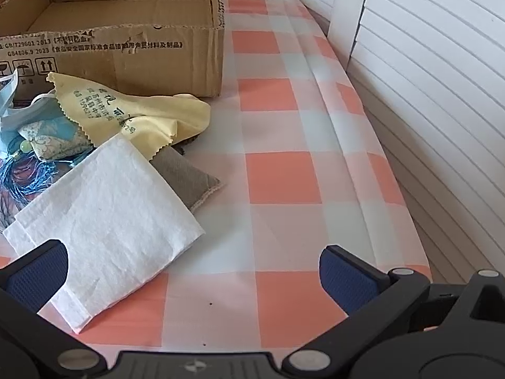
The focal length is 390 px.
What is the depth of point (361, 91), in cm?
48.3
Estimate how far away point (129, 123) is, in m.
0.30
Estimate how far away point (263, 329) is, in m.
0.21
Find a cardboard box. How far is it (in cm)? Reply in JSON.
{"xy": [139, 28], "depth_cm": 31.6}
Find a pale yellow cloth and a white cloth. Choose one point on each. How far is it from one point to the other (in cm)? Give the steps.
Pale yellow cloth: pixel (154, 123), depth ≈ 29.4 cm
White cloth: pixel (122, 225), depth ≈ 25.0 cm
Offset in the image plane ≈ 7.1 cm
Depth offset = 29.4 - 25.0 = 4.4 cm
Total distance = √(offset in the image plane² + depth offset²) = √(7.1² + 4.4²) = 8.4 cm
